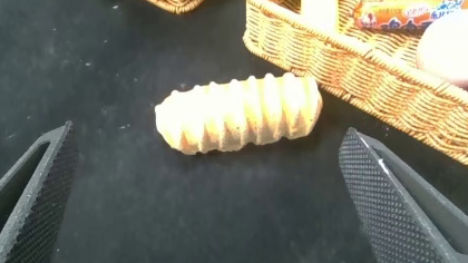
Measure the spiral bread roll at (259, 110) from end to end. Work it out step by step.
True size ≈ 14.1 cm
Edges: (156, 126), (321, 102)
Size in pixels = √((321 − 156)² + (126 − 102)²) = 167 px
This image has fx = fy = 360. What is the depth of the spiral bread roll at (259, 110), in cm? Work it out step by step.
Distance from the camera = focal length × true size ÷ size in pixels = 360 × 14.1 ÷ 167 = 30.4 cm
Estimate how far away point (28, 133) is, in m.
0.380
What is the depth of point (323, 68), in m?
0.318
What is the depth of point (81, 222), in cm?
32.2
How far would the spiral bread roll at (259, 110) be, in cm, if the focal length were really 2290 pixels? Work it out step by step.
Distance from the camera = focal length × true size ÷ size in pixels = 2290 × 14.1 ÷ 167 = 193.3 cm
